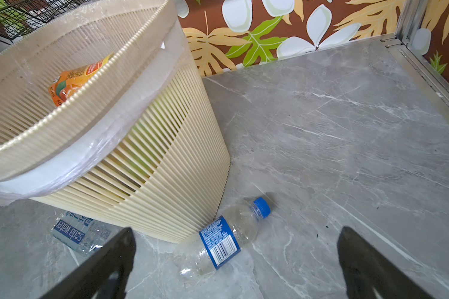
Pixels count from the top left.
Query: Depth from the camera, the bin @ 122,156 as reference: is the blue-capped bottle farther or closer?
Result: farther
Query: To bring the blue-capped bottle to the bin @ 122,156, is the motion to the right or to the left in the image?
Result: left
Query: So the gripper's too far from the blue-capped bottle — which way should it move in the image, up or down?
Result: down
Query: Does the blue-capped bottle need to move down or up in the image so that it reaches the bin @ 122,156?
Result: up
